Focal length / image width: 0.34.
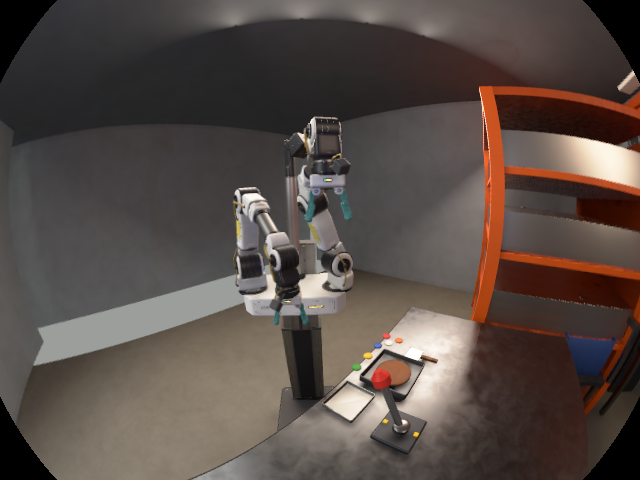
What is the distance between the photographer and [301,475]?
0.351 meters

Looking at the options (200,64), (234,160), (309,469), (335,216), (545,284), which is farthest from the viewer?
(335,216)

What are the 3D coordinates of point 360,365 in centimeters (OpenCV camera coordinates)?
(18.3, 56.7, 84.5)

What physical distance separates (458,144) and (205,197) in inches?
184.54

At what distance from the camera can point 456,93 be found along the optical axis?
7.417 feet

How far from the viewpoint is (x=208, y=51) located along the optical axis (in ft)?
4.513

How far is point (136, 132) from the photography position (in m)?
2.488

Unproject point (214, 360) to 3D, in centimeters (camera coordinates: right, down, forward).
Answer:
(-112.5, 128.5, 184.9)

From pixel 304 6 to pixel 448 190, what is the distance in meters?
3.227

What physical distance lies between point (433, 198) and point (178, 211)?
15.050 ft

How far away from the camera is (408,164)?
135.16 inches

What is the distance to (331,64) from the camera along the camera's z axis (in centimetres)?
196.4

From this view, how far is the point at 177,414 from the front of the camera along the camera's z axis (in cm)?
107.5

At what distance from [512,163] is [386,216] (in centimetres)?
305.5

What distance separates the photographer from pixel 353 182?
169.20 inches

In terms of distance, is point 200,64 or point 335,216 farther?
point 335,216

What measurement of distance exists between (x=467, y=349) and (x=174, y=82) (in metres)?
3.734

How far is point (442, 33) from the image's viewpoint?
3.629 feet

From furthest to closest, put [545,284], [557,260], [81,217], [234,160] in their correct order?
[234,160], [81,217], [545,284], [557,260]

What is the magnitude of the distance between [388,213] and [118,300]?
5.374m

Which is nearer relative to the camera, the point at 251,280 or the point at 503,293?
the point at 251,280

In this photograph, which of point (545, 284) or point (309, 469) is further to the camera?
point (545, 284)

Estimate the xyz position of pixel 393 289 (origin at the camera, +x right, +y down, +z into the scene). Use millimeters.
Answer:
(1270, 855, 3497)
